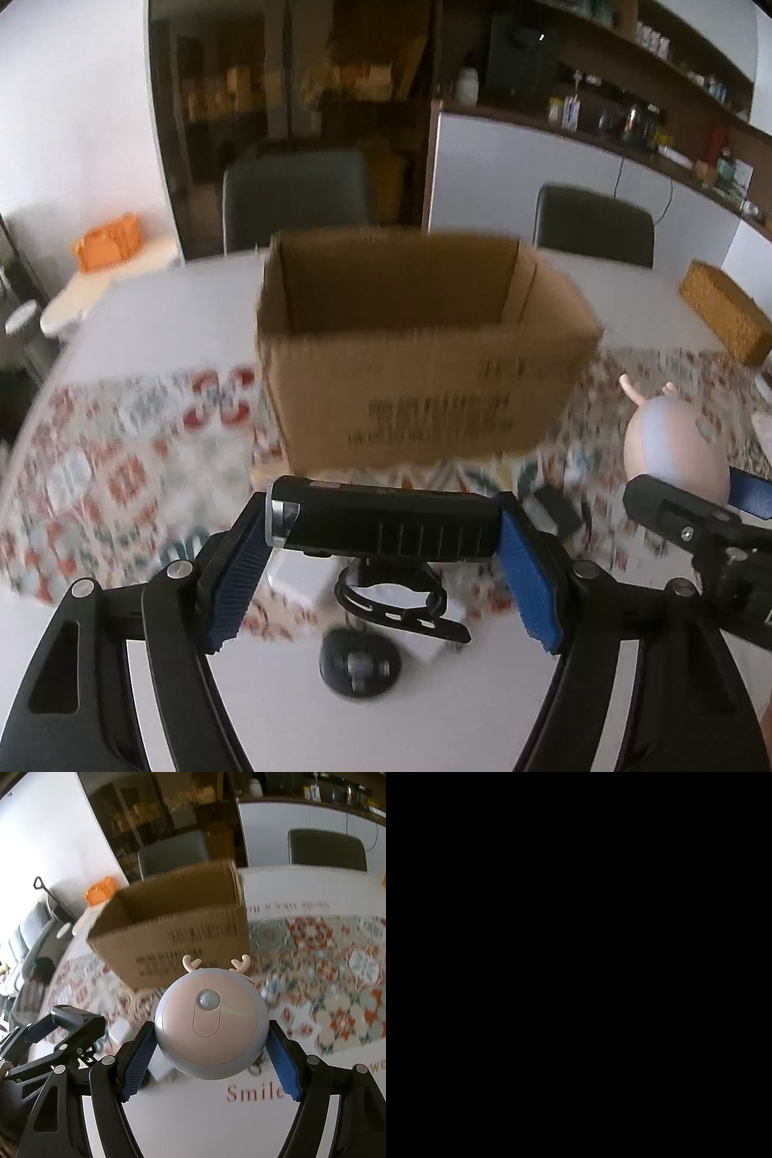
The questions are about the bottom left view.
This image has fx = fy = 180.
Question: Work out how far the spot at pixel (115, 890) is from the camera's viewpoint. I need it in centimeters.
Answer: 152.1 cm

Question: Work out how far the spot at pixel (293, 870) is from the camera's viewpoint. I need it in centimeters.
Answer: 48.8 cm

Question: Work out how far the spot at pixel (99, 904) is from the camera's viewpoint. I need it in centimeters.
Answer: 145.2 cm

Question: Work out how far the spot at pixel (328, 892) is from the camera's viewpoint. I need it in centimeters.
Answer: 38.0 cm

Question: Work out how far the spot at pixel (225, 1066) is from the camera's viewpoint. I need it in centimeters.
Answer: 8.5 cm

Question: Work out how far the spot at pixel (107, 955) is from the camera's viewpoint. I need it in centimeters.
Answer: 26.5 cm

